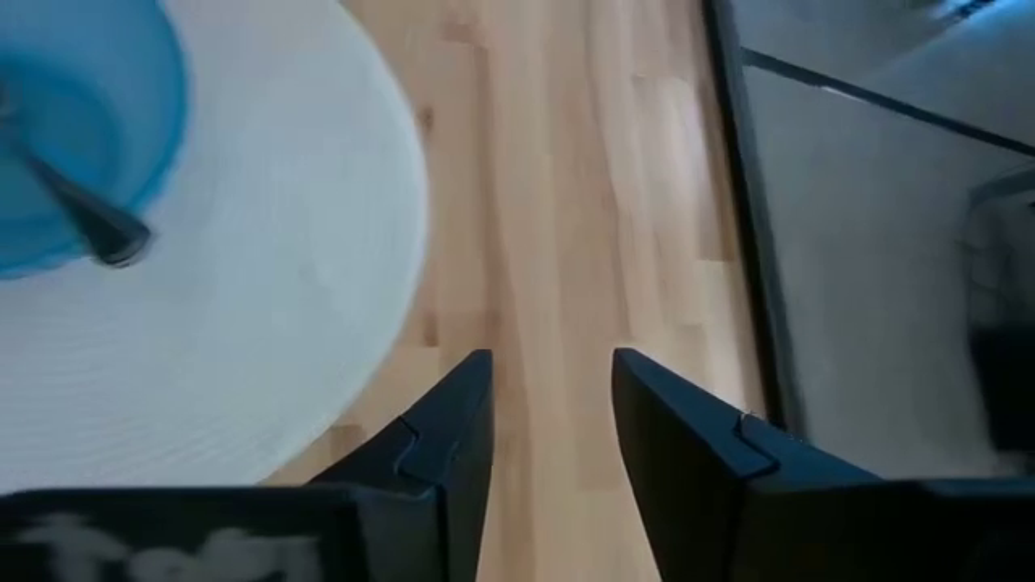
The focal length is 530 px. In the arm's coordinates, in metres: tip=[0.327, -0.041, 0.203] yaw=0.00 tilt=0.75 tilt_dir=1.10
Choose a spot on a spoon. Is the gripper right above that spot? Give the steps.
Spoon: pixel (114, 231)
Where the gripper would land: (388, 422)
Offset right in the picture ≈ -0.121 m
Offset up in the picture ≈ 0.063 m
Picture right, in the arm's axes = (cos(yaw), sin(yaw)) = (cos(0.00), sin(0.00)) = (1.000, 0.000)
Picture up, in the arm's axes = (-sin(yaw), cos(yaw)) = (0.000, 1.000)
Move = offset right × picture right + offset up × picture up = -0.121 × (1.000, 0.000) + 0.063 × (0.000, 1.000) = (-0.121, 0.063) m
Target = tip + move = (0.327, -0.041) + (-0.121, 0.063) = (0.206, 0.022) m
Length of the move = √((-0.121)² + 0.063²) = 0.136 m
Lined up (within 0.02 m)? 0.136 ≥ 0.02, so no
